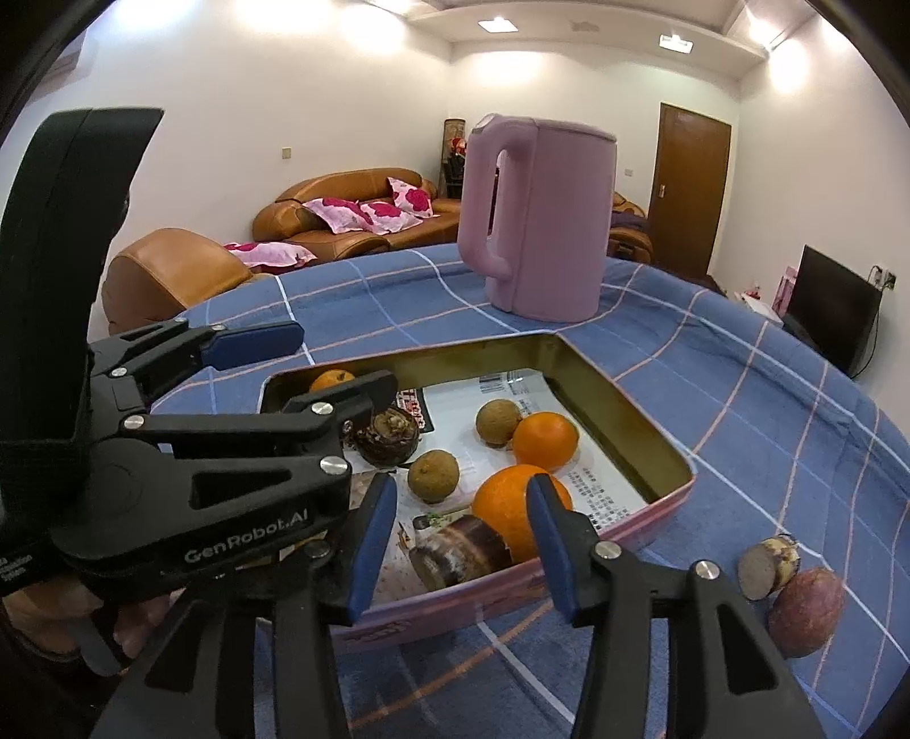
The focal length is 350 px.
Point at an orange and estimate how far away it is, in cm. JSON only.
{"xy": [545, 440], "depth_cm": 18.2}
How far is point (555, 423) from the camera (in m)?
0.19
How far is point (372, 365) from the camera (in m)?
0.21
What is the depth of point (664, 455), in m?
0.16
